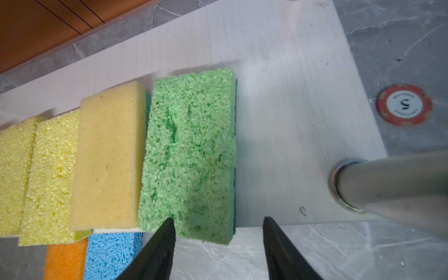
### In a left-right flipped copy of this picture, which side would the green sponge at column 191, row 150 be on relative to the shiny shelf post at column 388, row 179, left or right?
Right.

### If the red poker chip at column 405, row 104 slid steadily leftward across the picture while the green sponge at column 191, row 150 stayed put, would their side-to-side gap shrink at first?
Yes.

### Suppose the red poker chip at column 405, row 104 gets bumped leftward in the photo. Does that move it toward the centre?
Yes.

